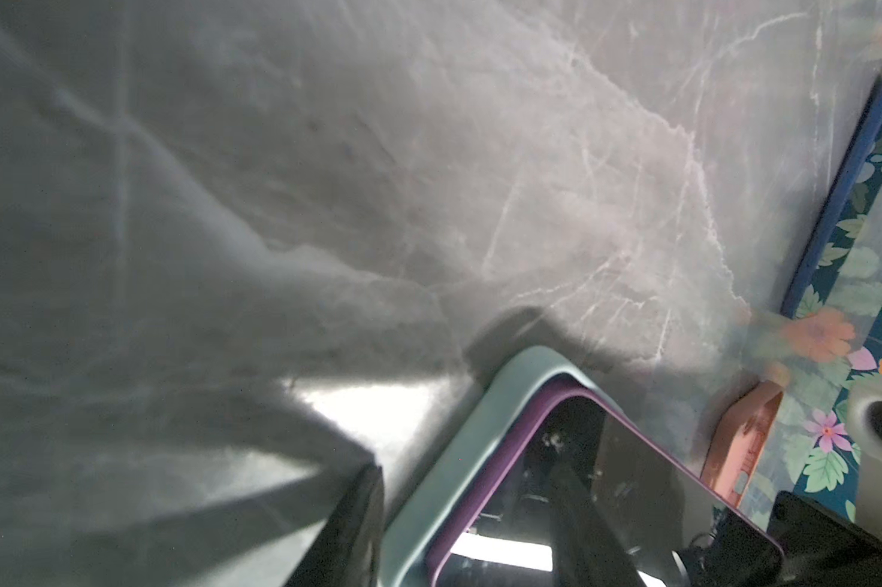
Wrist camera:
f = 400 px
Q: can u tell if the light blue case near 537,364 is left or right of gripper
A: right
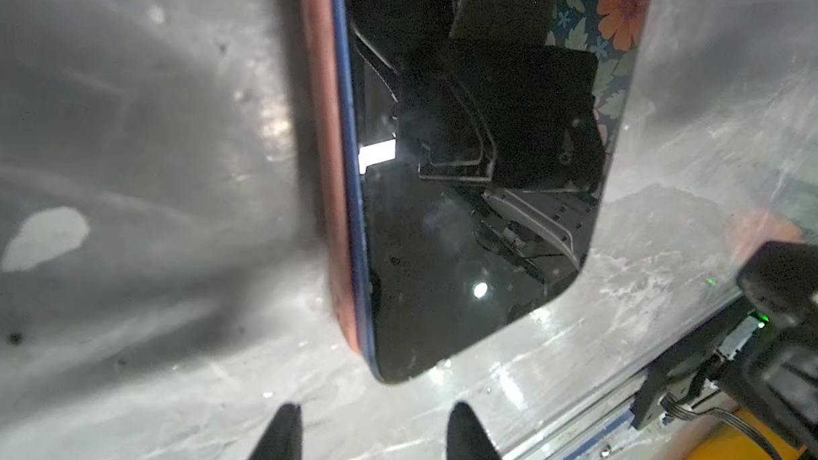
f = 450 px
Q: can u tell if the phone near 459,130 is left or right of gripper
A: right
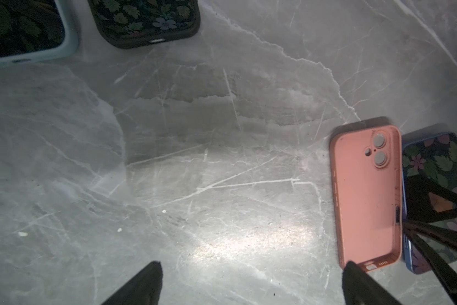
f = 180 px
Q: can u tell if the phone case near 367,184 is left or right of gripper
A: right
